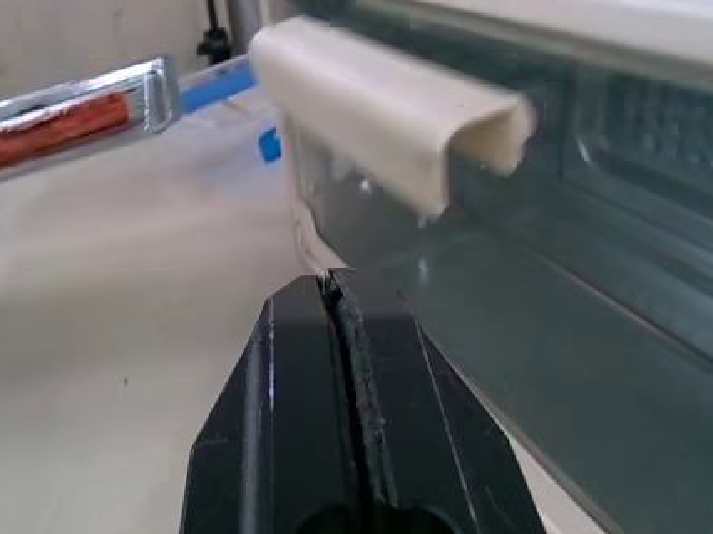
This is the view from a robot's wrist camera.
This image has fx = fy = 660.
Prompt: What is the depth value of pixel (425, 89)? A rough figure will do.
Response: Pixel (425, 89) lies at roughly 19 cm from the camera.

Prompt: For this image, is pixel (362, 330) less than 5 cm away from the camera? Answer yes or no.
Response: no

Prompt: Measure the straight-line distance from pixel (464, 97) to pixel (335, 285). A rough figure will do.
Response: Pixel (464, 97) and pixel (335, 285) are 11 cm apart.

